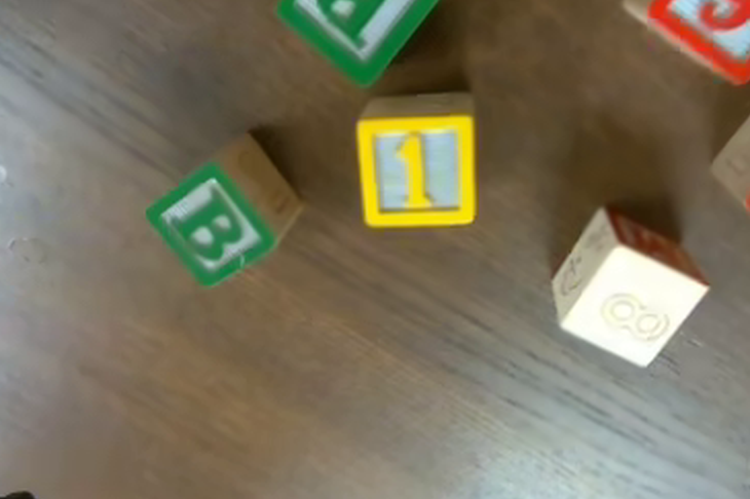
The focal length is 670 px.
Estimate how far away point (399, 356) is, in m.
0.24
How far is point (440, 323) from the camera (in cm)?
23.4
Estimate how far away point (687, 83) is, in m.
0.19
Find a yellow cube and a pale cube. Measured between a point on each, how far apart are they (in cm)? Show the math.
Yellow cube: at (416, 165), depth: about 17.9 cm
Pale cube: at (629, 290), depth: about 18.5 cm
Gap in the image plane: about 6.8 cm
Depth gap = 18.5 - 17.9 = 0.6 cm
Distance = sqrt(gap in the image plane^2 + depth gap^2) = sqrt(6.8^2 + 0.6^2) = 6.8 cm
